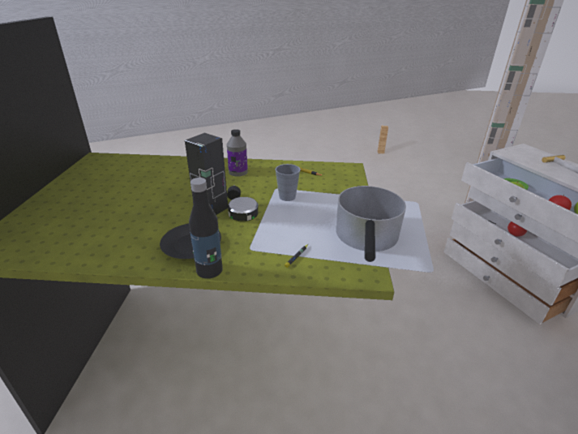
The distance between the lens and the bottle @ (204, 233) is 77.1 cm.
The pot @ (370, 208) has a depth from the camera of 104.7 cm.
Along the camera's viewing axis, the can @ (243, 209) is 101.8 cm out.
The distance of the pot @ (370, 208) from the can @ (243, 209) is about 35.4 cm.
The camera depth at the cup @ (287, 181) is 107.9 cm.
The spot at pixel (400, 410) sits 134.4 cm from the camera.
In camera coordinates, the spot at pixel (220, 185) has a depth of 102.6 cm.
Of the spot at pixel (209, 243) and the spot at pixel (36, 295), the one with the larger depth is the spot at pixel (36, 295).
